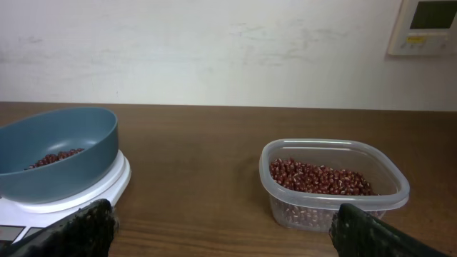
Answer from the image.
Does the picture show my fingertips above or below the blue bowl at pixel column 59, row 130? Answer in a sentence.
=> The fingertips appear below the blue bowl at pixel column 59, row 130 in the picture.
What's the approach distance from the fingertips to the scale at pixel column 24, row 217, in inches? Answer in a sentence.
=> Measured along the approach axis, the fingertips are short of the scale at pixel column 24, row 217 by 5.4 inches.
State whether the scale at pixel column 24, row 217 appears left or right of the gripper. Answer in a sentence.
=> Measured against the claw, the scale at pixel column 24, row 217 lies left.
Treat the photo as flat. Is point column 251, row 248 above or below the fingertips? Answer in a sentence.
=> In the photo, point column 251, row 248 is below the fingertips.
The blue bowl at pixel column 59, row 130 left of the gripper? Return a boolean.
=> true
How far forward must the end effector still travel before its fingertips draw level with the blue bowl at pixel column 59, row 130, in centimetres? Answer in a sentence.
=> In the pointing direction, the distance still to close between the jaws and the blue bowl at pixel column 59, row 130 is 26.1 centimetres.
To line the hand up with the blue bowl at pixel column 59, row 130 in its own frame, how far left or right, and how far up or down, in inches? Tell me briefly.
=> You'd move 10.6 inches to the left and 3.4 inches down.
